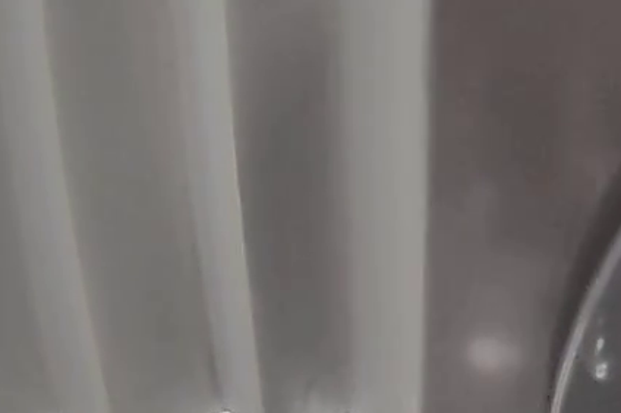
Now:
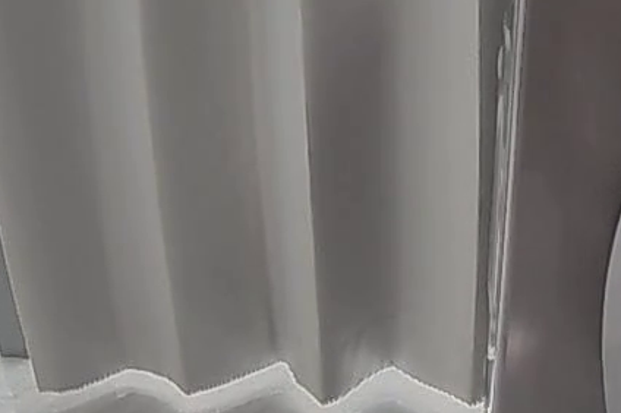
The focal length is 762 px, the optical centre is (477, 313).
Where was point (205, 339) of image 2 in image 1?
[136, 388]
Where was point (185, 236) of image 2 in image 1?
[110, 276]
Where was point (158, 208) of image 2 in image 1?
[79, 245]
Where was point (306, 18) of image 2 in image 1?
[233, 29]
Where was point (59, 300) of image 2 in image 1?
out of view
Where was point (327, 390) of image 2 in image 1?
out of view
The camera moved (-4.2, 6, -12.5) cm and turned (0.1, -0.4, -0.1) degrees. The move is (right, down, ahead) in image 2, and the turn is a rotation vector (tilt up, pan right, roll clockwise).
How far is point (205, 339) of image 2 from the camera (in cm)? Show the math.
In image 1: (136, 388)
Lens distortion: too large to triangulate
Estimated depth ~ 108.1 cm
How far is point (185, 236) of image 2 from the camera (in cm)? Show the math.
In image 1: (110, 276)
Lens distortion: too large to triangulate
Estimated depth ~ 100.3 cm
